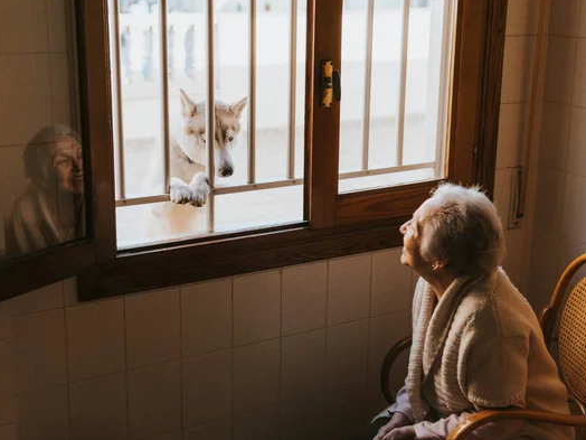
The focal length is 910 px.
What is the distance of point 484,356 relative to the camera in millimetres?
2049

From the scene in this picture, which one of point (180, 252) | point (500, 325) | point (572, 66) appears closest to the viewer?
point (500, 325)

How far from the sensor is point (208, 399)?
2.60 m

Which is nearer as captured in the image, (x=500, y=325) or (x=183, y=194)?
(x=500, y=325)

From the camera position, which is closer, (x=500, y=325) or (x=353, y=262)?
(x=500, y=325)

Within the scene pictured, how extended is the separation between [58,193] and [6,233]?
0.17 meters

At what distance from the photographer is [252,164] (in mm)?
2607

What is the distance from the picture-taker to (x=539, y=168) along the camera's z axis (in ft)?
9.96

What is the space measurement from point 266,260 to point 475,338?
730 mm

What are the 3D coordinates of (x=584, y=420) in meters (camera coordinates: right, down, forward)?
(0.68, 0.47, 2.13)

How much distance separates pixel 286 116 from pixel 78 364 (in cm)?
93

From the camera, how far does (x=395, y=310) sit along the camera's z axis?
2.89 meters

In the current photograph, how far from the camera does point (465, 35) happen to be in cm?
275

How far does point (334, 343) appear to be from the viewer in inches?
110

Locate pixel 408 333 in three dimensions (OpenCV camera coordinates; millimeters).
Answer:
(375, 366, 2932)

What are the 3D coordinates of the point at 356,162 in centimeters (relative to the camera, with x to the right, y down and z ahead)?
(20, -18, 280)

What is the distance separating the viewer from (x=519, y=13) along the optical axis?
2.86 meters

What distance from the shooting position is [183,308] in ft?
8.19

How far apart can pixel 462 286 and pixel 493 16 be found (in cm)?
103

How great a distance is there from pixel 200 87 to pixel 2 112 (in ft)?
2.61

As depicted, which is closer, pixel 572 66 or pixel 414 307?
pixel 414 307

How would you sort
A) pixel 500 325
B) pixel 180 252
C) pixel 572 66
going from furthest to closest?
pixel 572 66 > pixel 180 252 > pixel 500 325

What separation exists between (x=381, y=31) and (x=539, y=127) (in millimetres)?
681
